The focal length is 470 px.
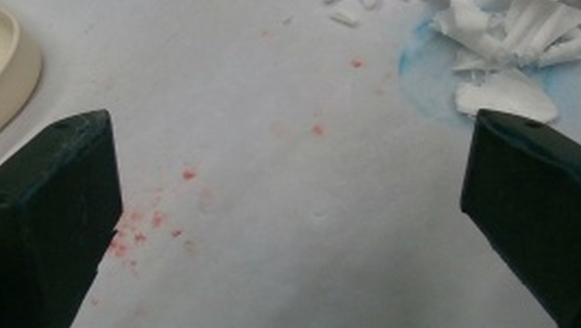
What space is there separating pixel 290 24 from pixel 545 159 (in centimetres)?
12.4

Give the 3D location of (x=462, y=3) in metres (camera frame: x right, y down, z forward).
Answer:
(0.053, -0.050, 0.150)

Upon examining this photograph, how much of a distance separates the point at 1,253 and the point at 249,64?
0.409 ft

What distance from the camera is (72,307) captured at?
81mm

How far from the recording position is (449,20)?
0.147m

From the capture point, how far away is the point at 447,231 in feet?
0.419

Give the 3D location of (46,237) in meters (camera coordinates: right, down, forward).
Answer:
(-0.039, 0.012, 0.073)

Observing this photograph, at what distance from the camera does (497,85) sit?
14.4 centimetres

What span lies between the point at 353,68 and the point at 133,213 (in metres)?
0.090

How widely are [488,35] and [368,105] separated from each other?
0.041 m

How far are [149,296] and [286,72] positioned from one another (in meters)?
0.089

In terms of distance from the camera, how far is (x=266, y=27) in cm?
18.6

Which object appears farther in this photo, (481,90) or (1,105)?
(1,105)

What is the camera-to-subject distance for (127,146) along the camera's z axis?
17.2 centimetres

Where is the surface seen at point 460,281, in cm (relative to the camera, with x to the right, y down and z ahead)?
(4.3, 3.0, 12.0)

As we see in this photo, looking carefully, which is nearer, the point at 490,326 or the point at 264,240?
the point at 490,326

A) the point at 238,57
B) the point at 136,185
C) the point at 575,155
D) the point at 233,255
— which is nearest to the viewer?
the point at 575,155

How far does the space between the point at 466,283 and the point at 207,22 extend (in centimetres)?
14.2

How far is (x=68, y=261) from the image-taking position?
0.080 m

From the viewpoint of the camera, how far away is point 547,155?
0.260ft

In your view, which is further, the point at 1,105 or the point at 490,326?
the point at 1,105

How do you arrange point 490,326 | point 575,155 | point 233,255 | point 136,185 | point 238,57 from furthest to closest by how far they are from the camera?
point 238,57
point 136,185
point 233,255
point 490,326
point 575,155

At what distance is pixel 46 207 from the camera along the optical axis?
0.073m
